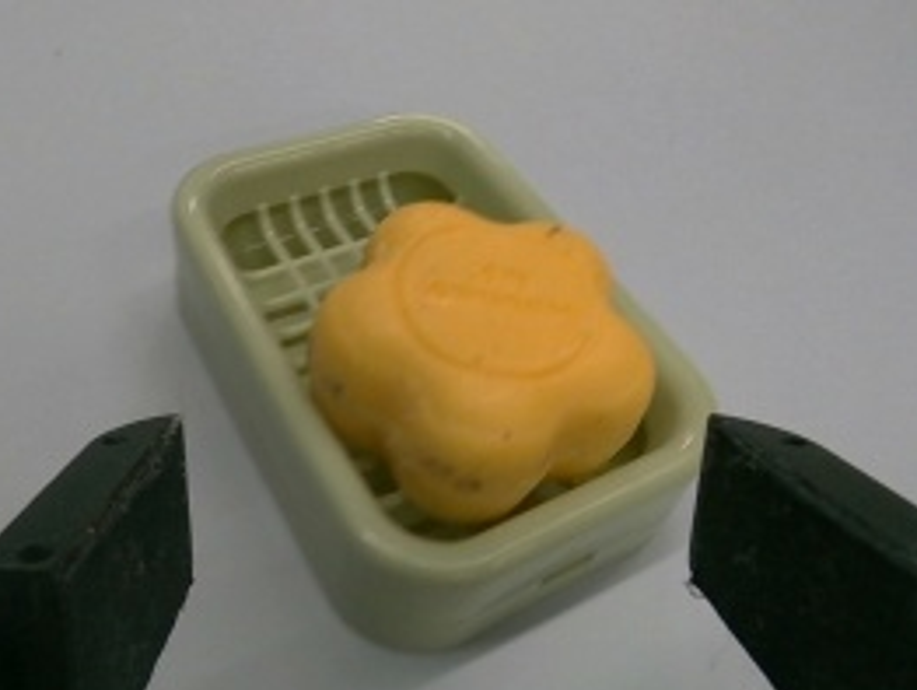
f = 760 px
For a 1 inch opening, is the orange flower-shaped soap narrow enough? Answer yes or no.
No
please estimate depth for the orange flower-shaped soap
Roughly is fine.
Approx. 5 inches
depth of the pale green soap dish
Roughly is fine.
Approx. 5 inches
